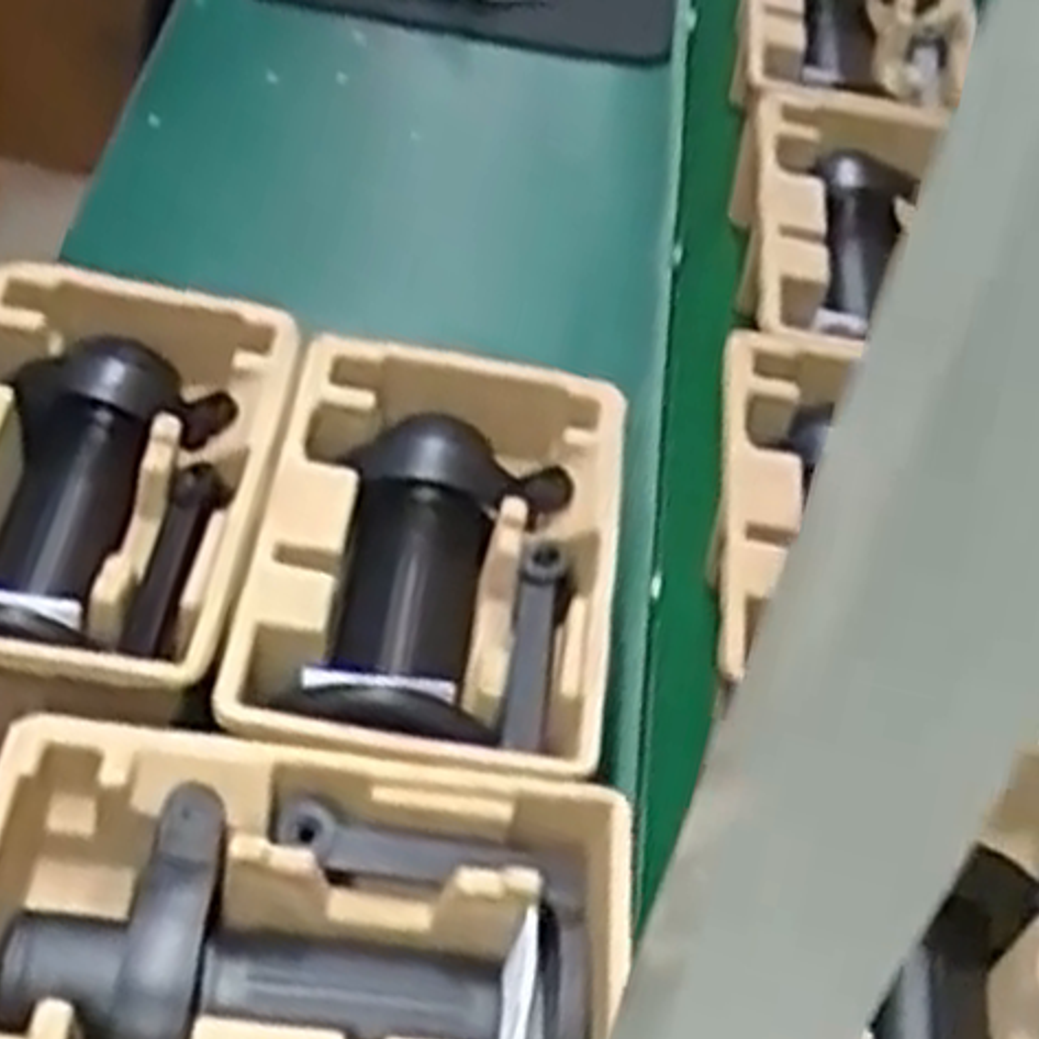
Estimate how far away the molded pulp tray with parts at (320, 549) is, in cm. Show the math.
Endpoints: (457, 353), (400, 757)
Actual size ≈ 17.4 cm
Size in pixels = √((457 - 400)² + (757 - 353)²) = 408 px
Focal length ≈ 1730 px
Depth = focal length × actual size / size in pixels = 1730 × 17.4 / 408 = 73.8 cm
